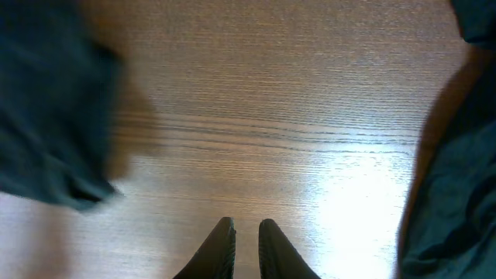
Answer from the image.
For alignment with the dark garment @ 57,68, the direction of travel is left.
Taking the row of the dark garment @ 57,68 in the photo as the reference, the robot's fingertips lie below it.
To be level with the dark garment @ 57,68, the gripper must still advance 16.9 centimeters.
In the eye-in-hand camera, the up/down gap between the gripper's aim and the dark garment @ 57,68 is 3.4 centimeters up.
